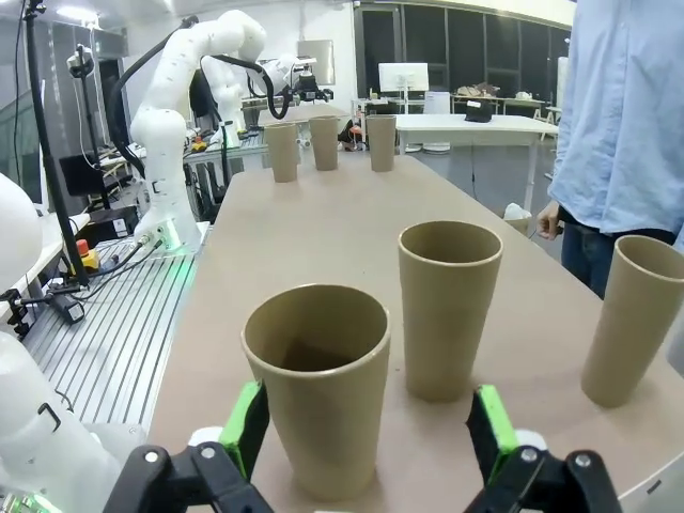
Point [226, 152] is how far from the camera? Its depth is about 227.7 centimeters.
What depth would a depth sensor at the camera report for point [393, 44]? Point [393, 44] sits about 523.4 centimeters away.
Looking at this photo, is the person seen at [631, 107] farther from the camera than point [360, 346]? Yes
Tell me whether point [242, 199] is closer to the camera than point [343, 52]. Yes
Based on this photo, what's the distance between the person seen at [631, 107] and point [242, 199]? The distance is about 91.2 centimeters.
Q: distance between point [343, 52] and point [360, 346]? That's roughly 610.2 centimeters.
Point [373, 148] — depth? I'd say 105.5 centimeters.
